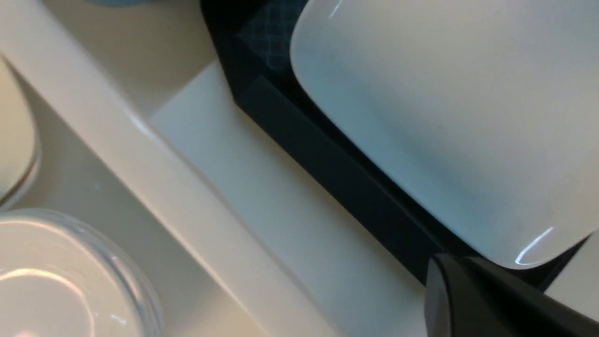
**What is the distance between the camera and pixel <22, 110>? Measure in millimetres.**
It's about 232 millimetres away.

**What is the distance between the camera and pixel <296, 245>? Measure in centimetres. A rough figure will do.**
That's 28 centimetres.

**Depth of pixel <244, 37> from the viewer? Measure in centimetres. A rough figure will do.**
Its depth is about 27 centimetres.

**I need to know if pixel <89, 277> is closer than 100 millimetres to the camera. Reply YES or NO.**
NO

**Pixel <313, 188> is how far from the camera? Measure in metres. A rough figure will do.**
The camera is 0.28 metres from pixel <313, 188>.

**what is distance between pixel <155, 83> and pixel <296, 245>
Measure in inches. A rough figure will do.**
Somewhere around 5 inches.

